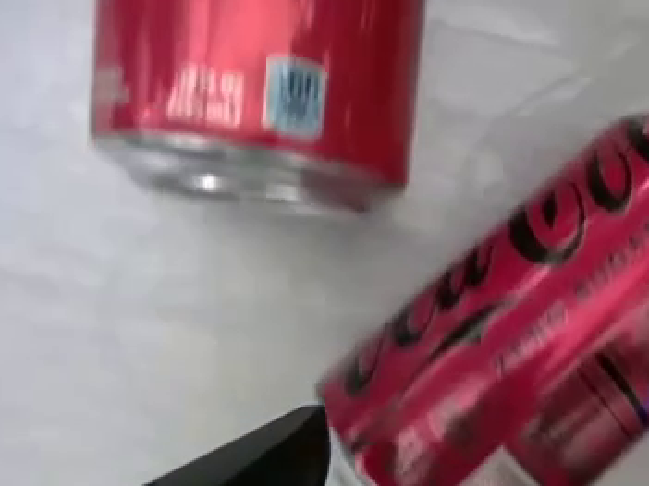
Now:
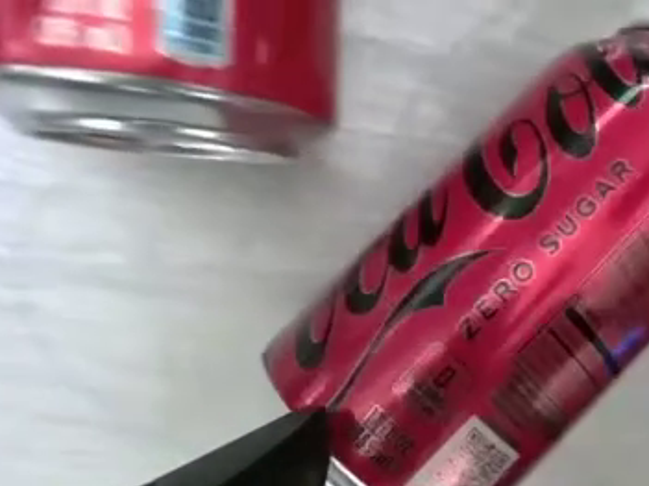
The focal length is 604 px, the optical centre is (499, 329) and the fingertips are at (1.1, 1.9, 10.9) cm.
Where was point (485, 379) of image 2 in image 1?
[515, 417]
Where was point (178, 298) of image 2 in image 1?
[245, 333]
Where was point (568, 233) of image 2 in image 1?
[600, 284]
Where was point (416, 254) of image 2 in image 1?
[460, 297]
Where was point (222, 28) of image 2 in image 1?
[316, 102]
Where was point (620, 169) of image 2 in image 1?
out of view
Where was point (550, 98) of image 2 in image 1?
[591, 164]
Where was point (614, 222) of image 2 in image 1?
[646, 276]
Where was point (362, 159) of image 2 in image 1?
[424, 216]
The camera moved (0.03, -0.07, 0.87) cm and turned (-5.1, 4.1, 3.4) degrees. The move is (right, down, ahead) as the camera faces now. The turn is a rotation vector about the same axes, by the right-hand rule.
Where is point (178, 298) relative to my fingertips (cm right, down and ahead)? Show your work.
In image 1: (245, 333)
Lens distortion: small, but the parallax is too slight for a reliable depth
Depth ≈ 16.2 cm
Right of the camera = (x − centre x) × depth / focal length = (178 − 499) × 16.2 / 604 = -8.6 cm
Down from the camera = (y − centre y) × depth / focal length = (298 − 329) × 16.2 / 604 = -0.8 cm
From the fingertips = (right, down, depth) − fingertips = (-8.6, -0.8, 16.2) − (1.1, 1.9, 10.9) = (-9.7, -2.7, 5.3) cm
If I closed now, would that point be between the fingertips? no
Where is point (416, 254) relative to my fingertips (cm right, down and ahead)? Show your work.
In image 1: (460, 297)
Lens distortion: small
Corrected for the turn = (460, 297) rotated by (5.1, -4.1, -3.4) degrees = (412, 246)
Shift in y = 246 − 254 = -8 px, too small to triangulate
Depth ≈ 11.7 cm
Right of the camera = (x − centre x) × depth / focal length = (416 − 499) × 11.7 / 604 = -1.6 cm
Down from the camera = (y − centre y) × depth / focal length = (254 − 329) × 11.7 / 604 = -1.5 cm
From the fingertips = (right, down, depth) − fingertips = (-1.6, -1.5, 11.7) − (1.1, 1.9, 10.9) = (-2.7, -3.4, 0.8) cm
If I closed now, would that point be between the fingertips? no
